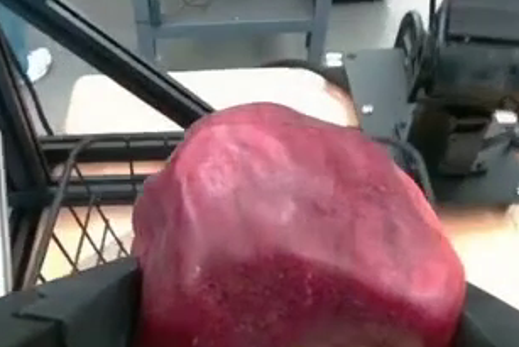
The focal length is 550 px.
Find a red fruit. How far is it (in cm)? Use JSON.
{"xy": [305, 271], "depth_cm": 7.5}
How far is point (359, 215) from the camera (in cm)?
8.1
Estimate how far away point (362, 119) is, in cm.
50.4
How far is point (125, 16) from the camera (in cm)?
210.3
